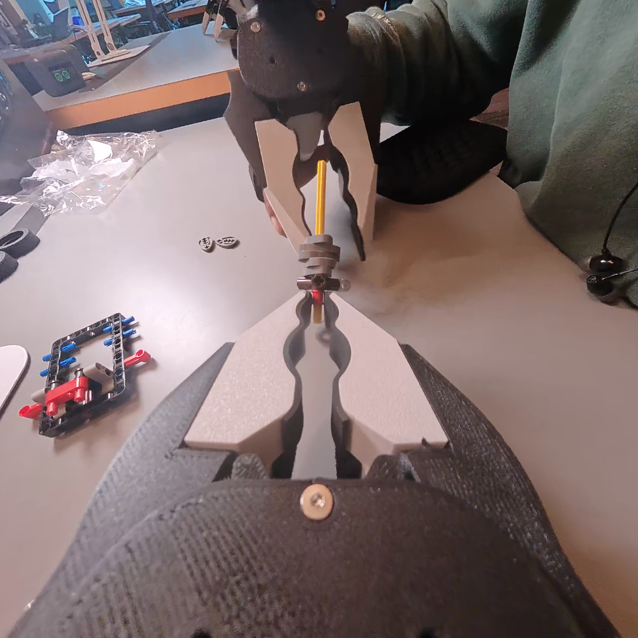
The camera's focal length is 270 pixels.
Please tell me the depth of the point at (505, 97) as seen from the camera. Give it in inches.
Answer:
14.5 in
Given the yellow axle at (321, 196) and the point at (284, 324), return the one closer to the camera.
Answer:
The point at (284, 324)
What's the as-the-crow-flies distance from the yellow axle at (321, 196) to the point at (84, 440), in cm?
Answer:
21.7 cm
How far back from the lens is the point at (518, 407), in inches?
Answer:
6.1 in
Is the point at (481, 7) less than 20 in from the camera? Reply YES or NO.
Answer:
YES
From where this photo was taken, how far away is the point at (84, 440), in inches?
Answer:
7.0 in
